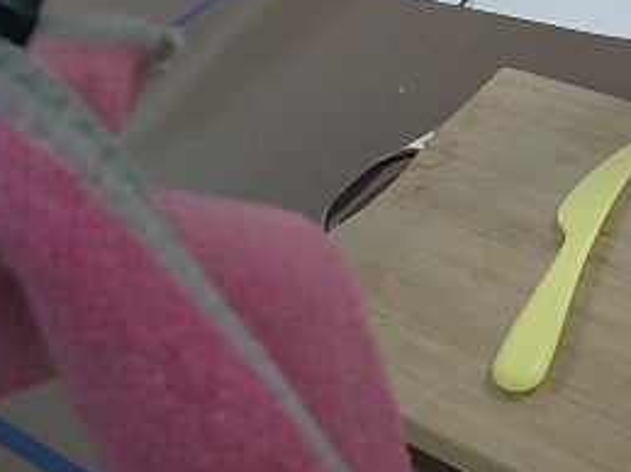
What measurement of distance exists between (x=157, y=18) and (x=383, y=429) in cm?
60.5

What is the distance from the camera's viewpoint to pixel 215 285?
7.97 inches

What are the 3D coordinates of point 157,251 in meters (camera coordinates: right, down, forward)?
(-0.027, 0.003, 0.195)

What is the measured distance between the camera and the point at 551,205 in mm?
537

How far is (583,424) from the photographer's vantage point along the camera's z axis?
1.430ft

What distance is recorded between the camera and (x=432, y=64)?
675mm

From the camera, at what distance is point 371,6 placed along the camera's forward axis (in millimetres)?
741

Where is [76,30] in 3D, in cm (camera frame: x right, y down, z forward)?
(-5.0, -4.3, 23.5)

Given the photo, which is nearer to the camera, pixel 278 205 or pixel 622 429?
pixel 622 429

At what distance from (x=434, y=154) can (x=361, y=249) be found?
0.258 ft

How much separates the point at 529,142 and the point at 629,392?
17.2 centimetres

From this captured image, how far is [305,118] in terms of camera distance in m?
0.654

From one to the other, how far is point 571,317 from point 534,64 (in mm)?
224

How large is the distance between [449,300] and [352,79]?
22.1cm

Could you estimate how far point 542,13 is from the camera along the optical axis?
2.973ft

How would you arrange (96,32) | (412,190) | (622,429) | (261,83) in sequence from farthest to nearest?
(261,83) > (412,190) > (622,429) > (96,32)

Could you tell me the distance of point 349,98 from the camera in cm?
66.2

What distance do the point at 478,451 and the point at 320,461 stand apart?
251mm

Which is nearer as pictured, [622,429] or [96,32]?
[96,32]

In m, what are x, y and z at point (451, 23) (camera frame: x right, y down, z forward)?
(0.086, -0.135, 0.708)

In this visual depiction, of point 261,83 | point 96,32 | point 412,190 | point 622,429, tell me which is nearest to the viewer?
point 96,32

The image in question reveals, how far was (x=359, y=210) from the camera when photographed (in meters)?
0.574

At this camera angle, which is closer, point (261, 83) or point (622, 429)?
point (622, 429)
